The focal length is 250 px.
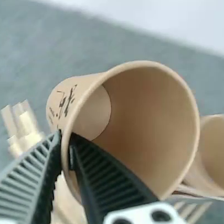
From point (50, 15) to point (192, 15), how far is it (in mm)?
263

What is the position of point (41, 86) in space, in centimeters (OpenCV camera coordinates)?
(-11.4, -4.1, 39.6)

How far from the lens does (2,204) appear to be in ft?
0.273

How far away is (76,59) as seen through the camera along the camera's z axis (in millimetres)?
433

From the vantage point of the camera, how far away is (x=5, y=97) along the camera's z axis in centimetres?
36.8

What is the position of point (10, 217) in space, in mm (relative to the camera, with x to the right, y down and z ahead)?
(-32, 34, 78)

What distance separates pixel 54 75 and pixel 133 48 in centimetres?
16.7

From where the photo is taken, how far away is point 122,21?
1.611 ft

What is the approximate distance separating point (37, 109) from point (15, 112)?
0.033 meters

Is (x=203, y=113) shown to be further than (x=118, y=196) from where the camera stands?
Yes

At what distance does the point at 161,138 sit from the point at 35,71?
11.35 inches

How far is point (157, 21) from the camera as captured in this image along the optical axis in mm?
498

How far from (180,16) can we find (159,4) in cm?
5.2

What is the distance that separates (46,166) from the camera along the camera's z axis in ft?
0.339

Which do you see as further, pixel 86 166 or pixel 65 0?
pixel 65 0

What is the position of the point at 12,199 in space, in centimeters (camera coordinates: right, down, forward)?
(-3.5, 3.1, 8.5)

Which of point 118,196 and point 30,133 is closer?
point 118,196

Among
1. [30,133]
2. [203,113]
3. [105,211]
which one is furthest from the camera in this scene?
[203,113]

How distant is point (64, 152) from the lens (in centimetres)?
12.2

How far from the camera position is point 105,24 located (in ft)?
1.545

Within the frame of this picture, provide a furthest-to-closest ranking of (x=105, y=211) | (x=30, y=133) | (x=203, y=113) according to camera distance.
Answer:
(x=203, y=113) > (x=30, y=133) > (x=105, y=211)

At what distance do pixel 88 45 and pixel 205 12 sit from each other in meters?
0.227

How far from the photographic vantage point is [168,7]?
1.545 ft
